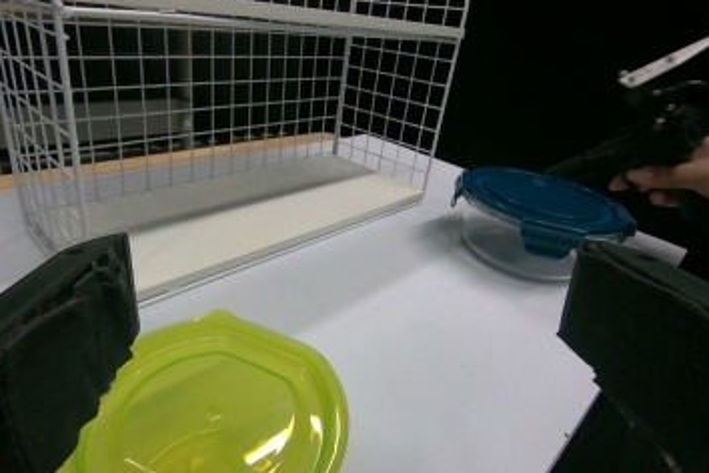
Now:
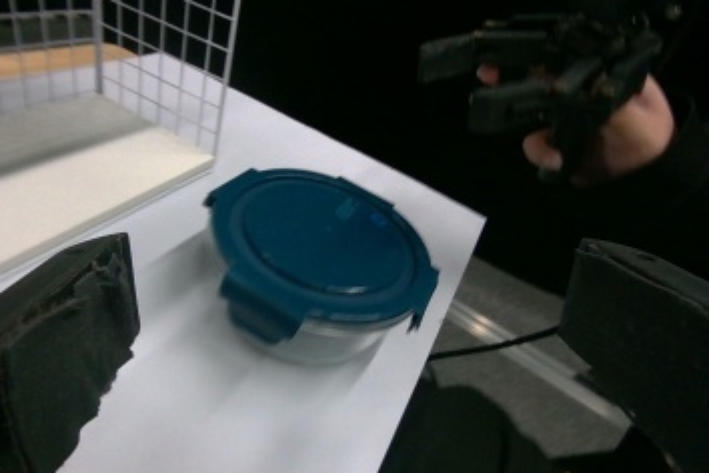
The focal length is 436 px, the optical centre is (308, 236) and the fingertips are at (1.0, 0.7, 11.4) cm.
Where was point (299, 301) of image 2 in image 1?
[531, 216]
